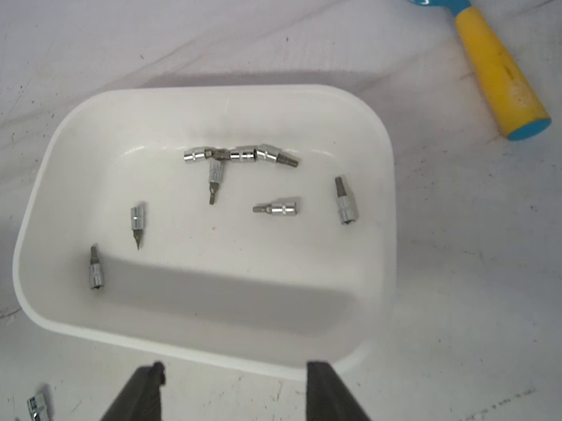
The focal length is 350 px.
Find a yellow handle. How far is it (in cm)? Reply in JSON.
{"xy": [518, 111], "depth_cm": 23.4}
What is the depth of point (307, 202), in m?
0.27
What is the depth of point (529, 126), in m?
0.23
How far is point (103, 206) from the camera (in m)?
0.31
